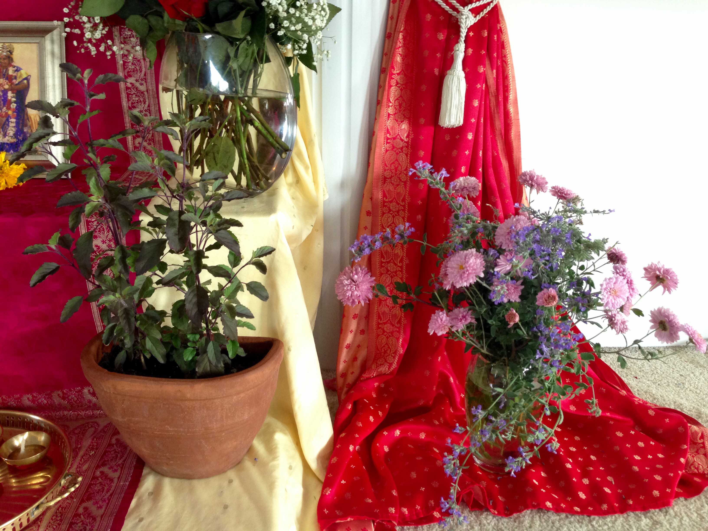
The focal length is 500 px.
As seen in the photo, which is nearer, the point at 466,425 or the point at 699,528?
the point at 699,528

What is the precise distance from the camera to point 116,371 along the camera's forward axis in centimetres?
100

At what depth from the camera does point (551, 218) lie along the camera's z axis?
1.00 meters

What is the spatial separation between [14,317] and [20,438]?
27cm

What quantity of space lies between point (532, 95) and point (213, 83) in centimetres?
100

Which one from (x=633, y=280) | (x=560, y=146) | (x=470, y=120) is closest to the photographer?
(x=633, y=280)

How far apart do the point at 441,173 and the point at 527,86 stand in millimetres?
635

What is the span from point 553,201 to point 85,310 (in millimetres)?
1422

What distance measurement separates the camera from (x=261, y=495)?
104 cm

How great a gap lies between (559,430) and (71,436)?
4.05 ft

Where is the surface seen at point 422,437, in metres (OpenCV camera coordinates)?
(0.18, 0.46, 1.33)

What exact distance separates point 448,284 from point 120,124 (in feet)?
3.48

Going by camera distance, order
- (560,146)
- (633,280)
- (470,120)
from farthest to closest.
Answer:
1. (560,146)
2. (470,120)
3. (633,280)

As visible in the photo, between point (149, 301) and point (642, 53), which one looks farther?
point (642, 53)

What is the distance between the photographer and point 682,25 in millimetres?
1535

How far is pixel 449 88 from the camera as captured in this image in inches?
51.6

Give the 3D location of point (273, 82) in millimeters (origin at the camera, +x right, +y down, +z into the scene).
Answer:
(-175, -398, 1101)

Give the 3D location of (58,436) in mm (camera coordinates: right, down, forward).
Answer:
(-637, 370, 1089)

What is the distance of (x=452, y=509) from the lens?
1092 millimetres

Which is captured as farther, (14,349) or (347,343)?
(347,343)

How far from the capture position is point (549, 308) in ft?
3.33

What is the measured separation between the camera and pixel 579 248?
3.29ft

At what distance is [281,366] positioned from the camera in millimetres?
1237
